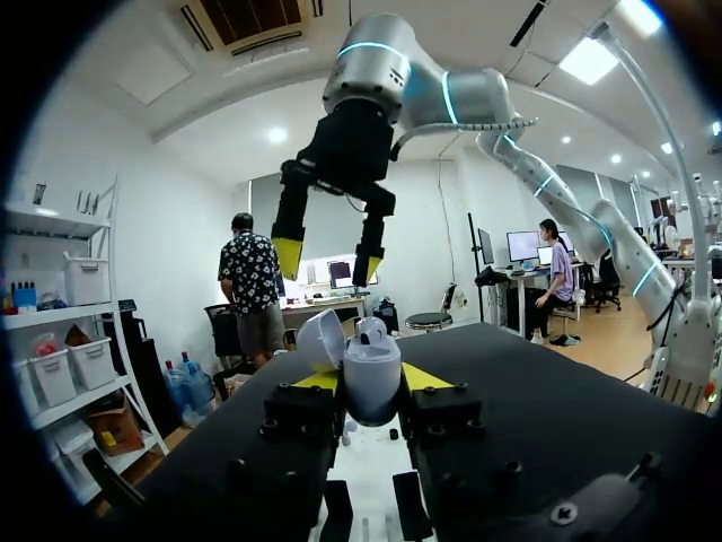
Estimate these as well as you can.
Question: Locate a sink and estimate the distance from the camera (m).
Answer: I can't see the sink here.

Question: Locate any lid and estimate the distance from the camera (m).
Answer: column 320, row 340, 0.10 m

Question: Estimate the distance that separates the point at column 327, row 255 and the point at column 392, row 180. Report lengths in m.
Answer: Estimated: 1.30 m.

